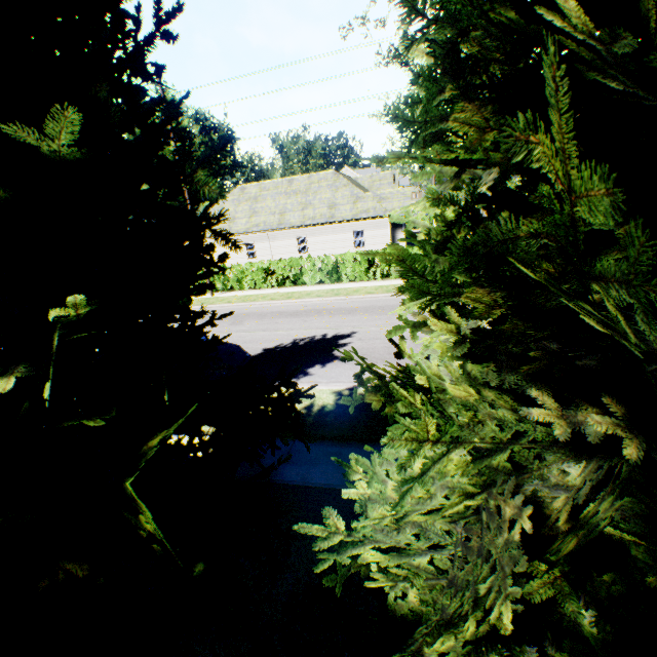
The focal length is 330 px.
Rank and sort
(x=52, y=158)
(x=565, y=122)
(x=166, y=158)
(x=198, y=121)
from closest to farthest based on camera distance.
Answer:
(x=565, y=122), (x=52, y=158), (x=166, y=158), (x=198, y=121)

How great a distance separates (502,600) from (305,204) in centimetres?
3070

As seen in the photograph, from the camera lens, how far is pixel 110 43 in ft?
5.69

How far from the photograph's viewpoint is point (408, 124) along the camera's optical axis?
1.21m

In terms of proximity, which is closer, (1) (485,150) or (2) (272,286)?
(1) (485,150)

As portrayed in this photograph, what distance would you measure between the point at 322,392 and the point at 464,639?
21.9 ft

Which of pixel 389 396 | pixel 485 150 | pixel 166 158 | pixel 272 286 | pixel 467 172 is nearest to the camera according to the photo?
pixel 485 150

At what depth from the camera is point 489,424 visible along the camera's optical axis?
1.76 meters

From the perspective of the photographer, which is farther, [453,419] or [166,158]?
[166,158]

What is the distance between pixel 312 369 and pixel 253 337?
13.7 feet

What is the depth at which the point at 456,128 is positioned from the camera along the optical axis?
1.17m

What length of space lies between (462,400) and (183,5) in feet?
10.6

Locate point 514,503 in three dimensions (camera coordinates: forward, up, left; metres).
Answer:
(1.66, -0.89, -0.94)

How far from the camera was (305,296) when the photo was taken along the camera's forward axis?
58.5ft

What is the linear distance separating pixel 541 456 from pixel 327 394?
6118 millimetres

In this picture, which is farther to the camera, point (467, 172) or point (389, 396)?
point (389, 396)

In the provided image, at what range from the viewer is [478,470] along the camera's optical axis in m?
2.07

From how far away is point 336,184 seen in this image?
2980 cm

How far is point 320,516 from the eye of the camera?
4730mm

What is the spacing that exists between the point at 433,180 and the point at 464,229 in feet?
207

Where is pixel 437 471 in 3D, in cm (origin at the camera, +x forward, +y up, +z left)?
(210, -92, -70)

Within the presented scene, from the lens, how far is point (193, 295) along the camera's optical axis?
10.4ft

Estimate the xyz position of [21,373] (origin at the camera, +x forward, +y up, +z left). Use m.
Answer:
(2.05, -0.28, 1.92)
